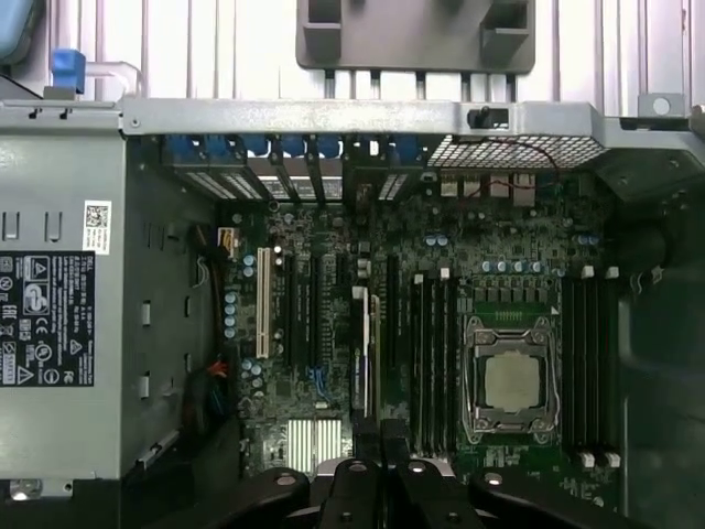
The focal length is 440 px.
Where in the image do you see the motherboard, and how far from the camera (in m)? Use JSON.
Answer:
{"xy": [332, 332], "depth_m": 0.351}

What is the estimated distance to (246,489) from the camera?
96mm

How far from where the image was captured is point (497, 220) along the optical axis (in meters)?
0.357

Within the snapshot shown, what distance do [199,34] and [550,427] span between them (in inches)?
17.41

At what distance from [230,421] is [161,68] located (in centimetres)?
30.0

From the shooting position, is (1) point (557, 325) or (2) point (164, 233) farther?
(1) point (557, 325)

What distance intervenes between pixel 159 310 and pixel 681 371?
33.9 cm

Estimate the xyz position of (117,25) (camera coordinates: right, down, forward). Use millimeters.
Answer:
(-203, -213, 375)

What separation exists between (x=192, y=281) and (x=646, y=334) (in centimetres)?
33.8

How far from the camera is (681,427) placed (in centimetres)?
29.2

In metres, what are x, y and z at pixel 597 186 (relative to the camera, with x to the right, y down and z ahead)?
(0.205, -0.070, 0.360)

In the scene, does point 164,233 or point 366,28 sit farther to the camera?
point 366,28

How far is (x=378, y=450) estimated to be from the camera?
0.130m

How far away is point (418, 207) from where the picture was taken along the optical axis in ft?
1.170

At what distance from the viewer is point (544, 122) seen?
207 millimetres

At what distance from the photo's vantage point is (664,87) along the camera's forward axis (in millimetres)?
383

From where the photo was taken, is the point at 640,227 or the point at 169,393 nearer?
the point at 169,393

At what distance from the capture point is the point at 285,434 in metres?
0.338
